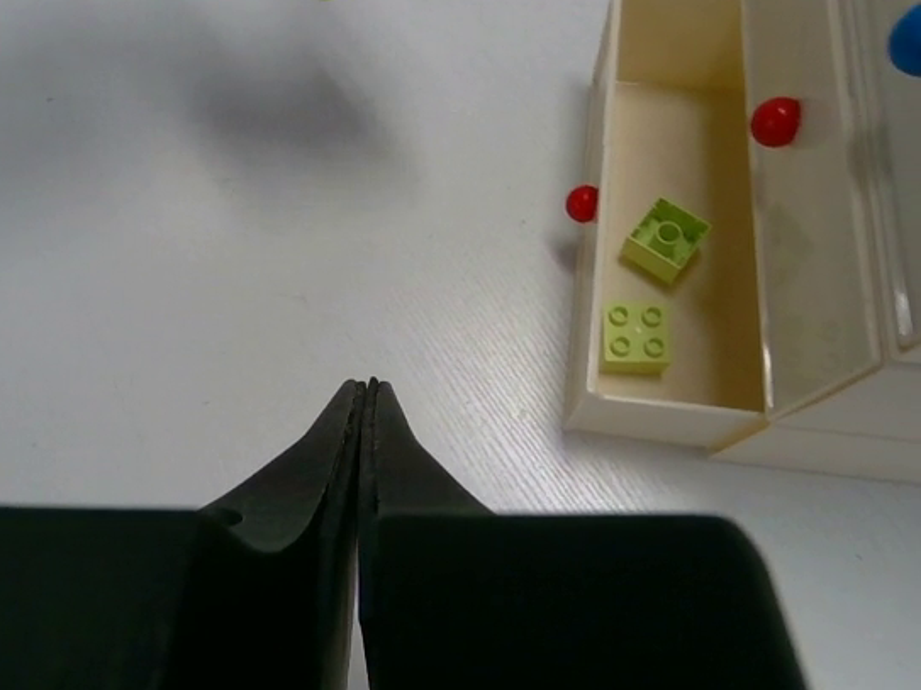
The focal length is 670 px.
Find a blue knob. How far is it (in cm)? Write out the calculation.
Position in the image: (913, 41)
Opposite edges: (912, 9), (912, 75)
Size in pixels = 75 - 9 = 66 px
Real size ~ 1.6 cm
Distance from the camera = focal length * real size / size in pixels = 670 * 1.6 / 66 = 16.2 cm
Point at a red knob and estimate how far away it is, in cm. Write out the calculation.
Position in the image: (777, 117)
Opposite edges: (775, 97), (775, 146)
Size in pixels = 146 - 97 = 49 px
Real size ~ 1.9 cm
Distance from the camera = focal length * real size / size in pixels = 670 * 1.9 / 49 = 26.0 cm
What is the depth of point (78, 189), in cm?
43.4
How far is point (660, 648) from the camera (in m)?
0.030
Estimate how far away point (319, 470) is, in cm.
9.4
